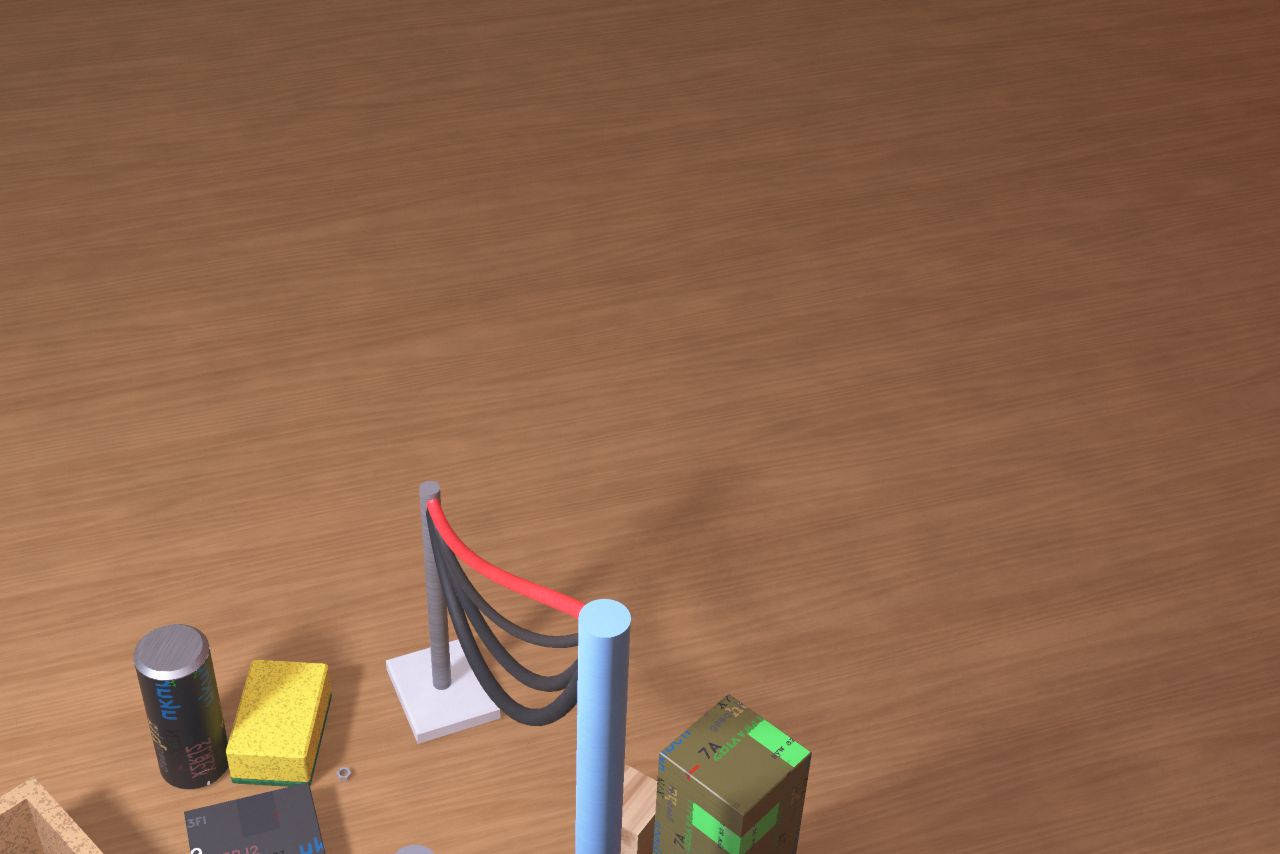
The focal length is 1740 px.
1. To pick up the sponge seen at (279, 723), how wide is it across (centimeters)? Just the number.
7
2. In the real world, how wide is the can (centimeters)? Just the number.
5
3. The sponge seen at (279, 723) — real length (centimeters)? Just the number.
10
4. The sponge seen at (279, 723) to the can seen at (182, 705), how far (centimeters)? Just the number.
9
